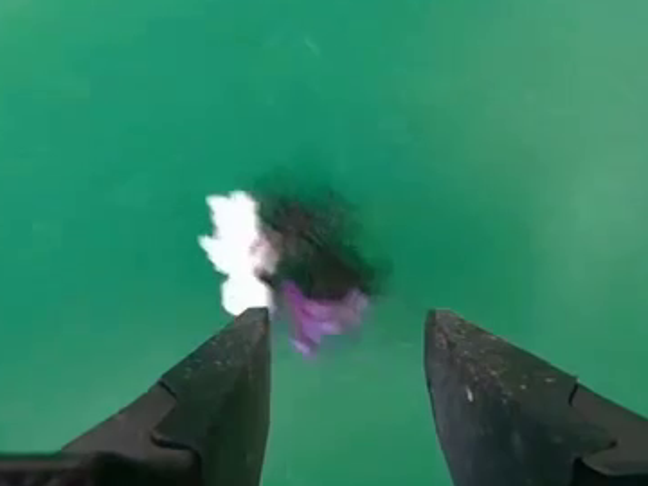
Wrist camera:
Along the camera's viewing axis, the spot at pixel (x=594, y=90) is 16.8 centimetres out.
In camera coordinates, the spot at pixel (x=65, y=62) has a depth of 16.8 centimetres.
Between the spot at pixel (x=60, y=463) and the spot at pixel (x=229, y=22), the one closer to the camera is the spot at pixel (x=60, y=463).
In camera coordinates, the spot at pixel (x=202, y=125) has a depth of 17.0 centimetres.
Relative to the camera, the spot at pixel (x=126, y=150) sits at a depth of 17.1 centimetres.
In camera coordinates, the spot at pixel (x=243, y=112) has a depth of 16.9 centimetres.
